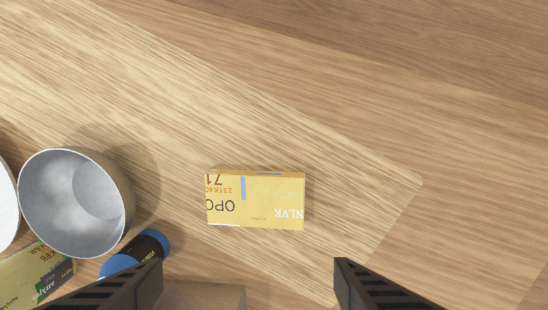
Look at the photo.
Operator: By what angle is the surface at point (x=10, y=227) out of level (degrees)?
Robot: Approx. 29°
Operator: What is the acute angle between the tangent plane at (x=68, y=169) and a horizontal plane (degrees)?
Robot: Approx. 36°
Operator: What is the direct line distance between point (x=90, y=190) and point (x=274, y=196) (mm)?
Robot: Approx. 244 millimeters
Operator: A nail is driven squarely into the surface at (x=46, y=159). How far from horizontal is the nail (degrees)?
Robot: Approx. 20°
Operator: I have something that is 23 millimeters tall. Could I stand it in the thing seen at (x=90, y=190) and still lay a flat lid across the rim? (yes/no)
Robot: Yes
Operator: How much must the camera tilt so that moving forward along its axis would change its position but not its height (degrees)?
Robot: Approx. 73°
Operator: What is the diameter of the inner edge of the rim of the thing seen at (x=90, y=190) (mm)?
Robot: Approx. 132 millimeters
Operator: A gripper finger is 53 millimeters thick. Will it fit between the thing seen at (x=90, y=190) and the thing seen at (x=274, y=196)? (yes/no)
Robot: Yes
